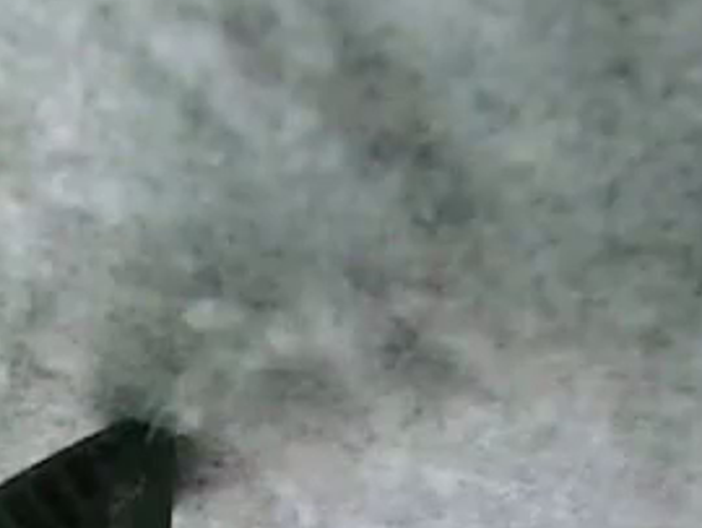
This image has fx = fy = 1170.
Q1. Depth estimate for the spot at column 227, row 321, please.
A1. 9.6 cm

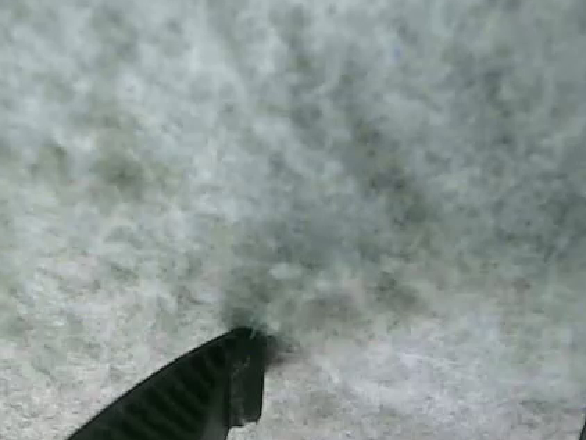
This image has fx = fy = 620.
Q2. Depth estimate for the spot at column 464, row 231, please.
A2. 8.6 cm

